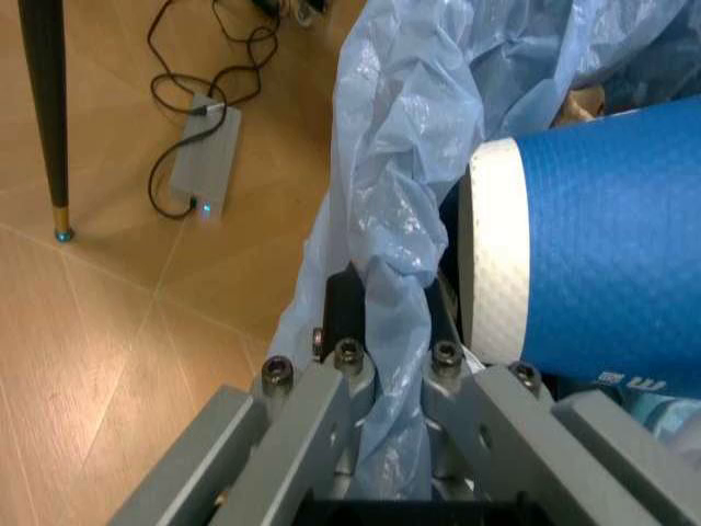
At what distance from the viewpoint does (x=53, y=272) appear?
2.511 feet

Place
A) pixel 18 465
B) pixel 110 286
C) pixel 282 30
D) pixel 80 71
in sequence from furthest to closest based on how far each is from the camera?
1. pixel 282 30
2. pixel 80 71
3. pixel 110 286
4. pixel 18 465

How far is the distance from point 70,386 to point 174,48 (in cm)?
76.1

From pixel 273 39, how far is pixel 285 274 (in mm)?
678

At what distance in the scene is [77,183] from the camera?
2.756 feet

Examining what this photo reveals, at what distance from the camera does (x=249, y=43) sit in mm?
1202

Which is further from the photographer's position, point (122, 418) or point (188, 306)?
point (188, 306)

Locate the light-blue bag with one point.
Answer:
(394, 198)

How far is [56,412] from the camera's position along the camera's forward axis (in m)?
0.696

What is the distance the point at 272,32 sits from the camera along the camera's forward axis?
1266 millimetres

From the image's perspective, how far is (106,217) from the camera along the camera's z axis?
84.4 cm

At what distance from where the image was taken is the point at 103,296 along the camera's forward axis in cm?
79.3

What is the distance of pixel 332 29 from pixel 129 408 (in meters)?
1.208

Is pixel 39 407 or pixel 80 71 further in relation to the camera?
pixel 80 71

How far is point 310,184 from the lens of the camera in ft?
3.681

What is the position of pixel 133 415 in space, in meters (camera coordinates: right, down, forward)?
(-0.453, 0.236, 0.747)

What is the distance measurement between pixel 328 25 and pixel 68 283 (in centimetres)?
110.7

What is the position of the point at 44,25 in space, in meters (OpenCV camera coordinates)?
(-0.421, -0.249, 0.492)

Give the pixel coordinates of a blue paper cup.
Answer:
(593, 240)
